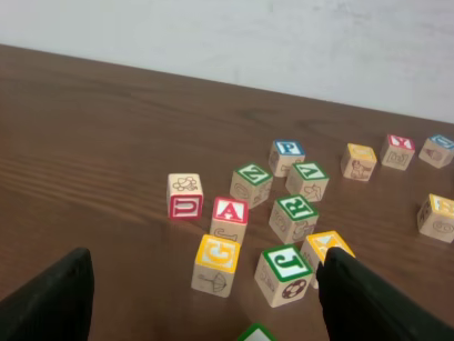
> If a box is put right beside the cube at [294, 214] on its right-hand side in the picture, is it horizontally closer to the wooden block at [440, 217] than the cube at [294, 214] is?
yes
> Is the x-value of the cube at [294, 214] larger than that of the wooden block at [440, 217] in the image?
no
